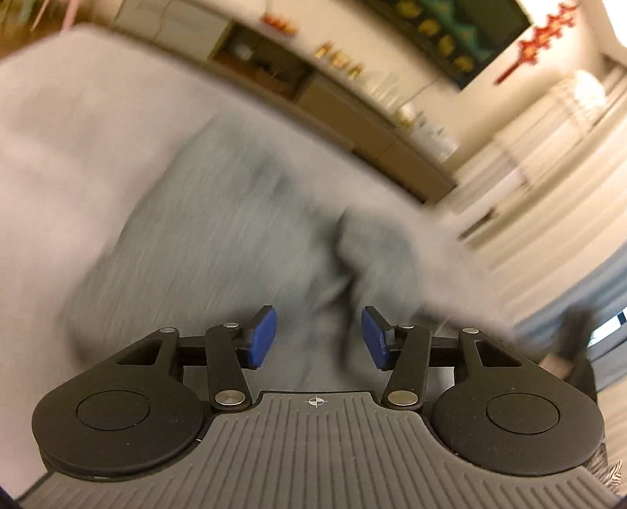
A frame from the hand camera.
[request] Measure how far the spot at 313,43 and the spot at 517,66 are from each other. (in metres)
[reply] 1.45
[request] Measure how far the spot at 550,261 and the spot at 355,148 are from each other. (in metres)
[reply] 1.51
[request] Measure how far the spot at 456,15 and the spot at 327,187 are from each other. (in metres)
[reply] 1.64
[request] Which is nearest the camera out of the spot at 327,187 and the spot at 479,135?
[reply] spot at 327,187
